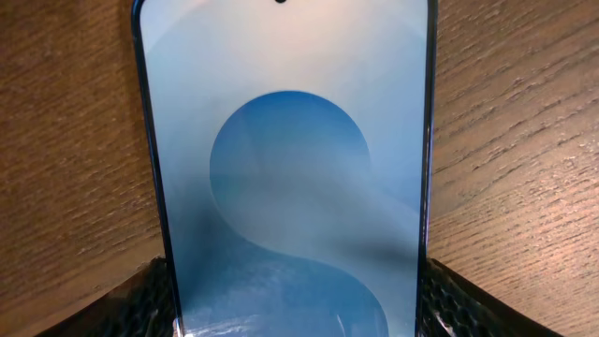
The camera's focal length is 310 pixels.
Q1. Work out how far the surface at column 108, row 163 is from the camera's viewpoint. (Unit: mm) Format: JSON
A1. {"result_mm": 92}

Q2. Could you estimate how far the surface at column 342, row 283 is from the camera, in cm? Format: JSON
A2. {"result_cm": 9.0}

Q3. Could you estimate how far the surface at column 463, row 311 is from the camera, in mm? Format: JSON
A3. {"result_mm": 70}

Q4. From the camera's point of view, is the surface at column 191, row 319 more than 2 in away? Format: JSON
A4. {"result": true}

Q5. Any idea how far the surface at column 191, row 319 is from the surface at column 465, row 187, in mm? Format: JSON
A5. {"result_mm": 93}

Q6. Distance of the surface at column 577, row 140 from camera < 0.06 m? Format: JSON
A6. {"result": false}

